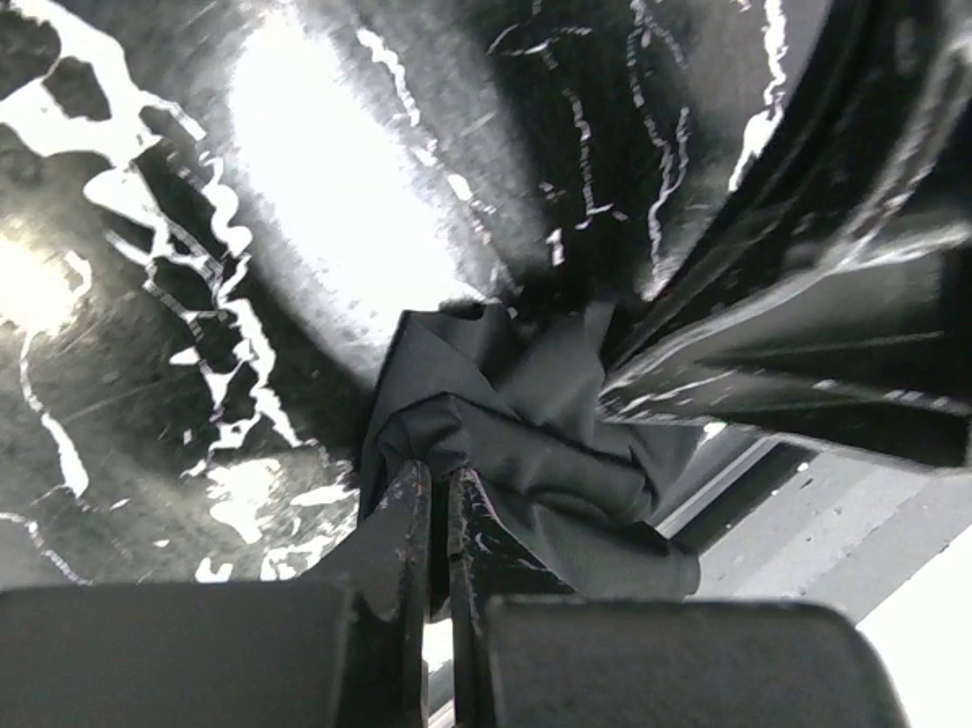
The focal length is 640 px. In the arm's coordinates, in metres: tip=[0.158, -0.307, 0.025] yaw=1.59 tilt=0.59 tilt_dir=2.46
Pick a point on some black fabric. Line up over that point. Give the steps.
Black fabric: at (486, 391)
Where the gripper would land: (423, 447)
Offset right in the image: about 0.014 m
Offset up in the image: about 0.017 m
Image right, in the arm's axes = (cos(yaw), sin(yaw)) = (cos(1.59), sin(1.59)) = (-0.019, 1.000)
Image up, in the arm's axes = (-sin(yaw), cos(yaw)) = (-1.000, -0.019)
Move = offset right * image right + offset up * image up = 0.014 * (-0.019, 1.000) + 0.017 * (-1.000, -0.019) = (-0.017, 0.014) m
Target = tip + move = (0.158, -0.307) + (-0.017, 0.014) = (0.141, -0.293) m
Length of the move = sqrt((-0.017)^2 + 0.014^2) = 0.022 m
Lined up before the move (within 0.02 m)? 0.022 >= 0.02, so no
